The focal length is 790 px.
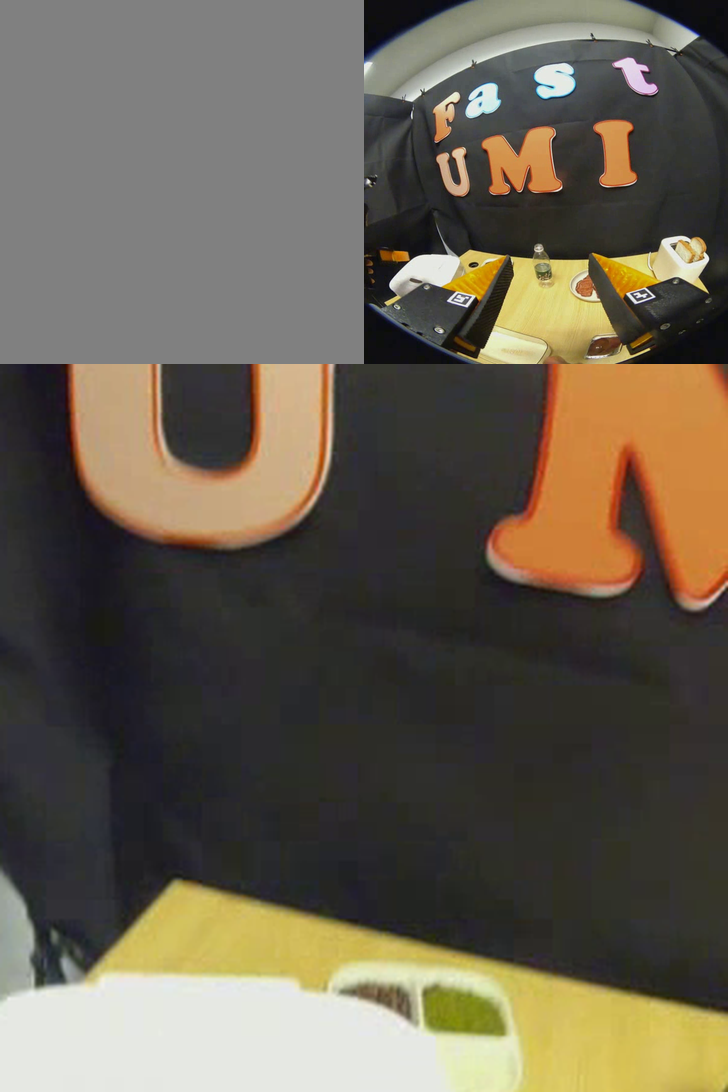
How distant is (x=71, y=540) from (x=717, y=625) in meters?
0.597

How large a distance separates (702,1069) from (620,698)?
0.371 meters

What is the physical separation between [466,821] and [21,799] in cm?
58.7

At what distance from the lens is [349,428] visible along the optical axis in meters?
0.569

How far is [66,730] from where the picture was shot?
2.902 feet

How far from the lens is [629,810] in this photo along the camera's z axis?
60.8 centimetres

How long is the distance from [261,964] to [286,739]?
23.6 centimetres

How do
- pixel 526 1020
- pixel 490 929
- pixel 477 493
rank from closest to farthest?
pixel 477 493, pixel 526 1020, pixel 490 929

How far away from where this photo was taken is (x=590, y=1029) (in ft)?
2.047

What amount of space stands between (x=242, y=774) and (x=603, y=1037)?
1.442 ft

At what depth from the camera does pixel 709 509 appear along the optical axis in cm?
49.0

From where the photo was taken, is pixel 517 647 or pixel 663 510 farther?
pixel 517 647

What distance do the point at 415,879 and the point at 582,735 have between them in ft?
0.761

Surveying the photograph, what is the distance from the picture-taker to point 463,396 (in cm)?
52.5

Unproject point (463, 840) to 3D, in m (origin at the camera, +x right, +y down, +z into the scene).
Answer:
(0.089, 0.110, 0.678)

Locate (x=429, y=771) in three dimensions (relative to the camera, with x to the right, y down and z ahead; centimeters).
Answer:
(5.7, 4.1, 66.6)

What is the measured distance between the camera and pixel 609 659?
0.568 m

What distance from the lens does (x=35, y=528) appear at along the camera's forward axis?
75.2 centimetres

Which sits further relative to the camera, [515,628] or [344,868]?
[344,868]

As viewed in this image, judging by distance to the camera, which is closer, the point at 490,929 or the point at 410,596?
the point at 410,596

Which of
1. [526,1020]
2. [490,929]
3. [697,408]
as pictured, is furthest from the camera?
[490,929]

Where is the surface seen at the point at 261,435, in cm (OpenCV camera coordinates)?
(-7.3, -27.5, 59.7)

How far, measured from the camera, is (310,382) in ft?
1.839
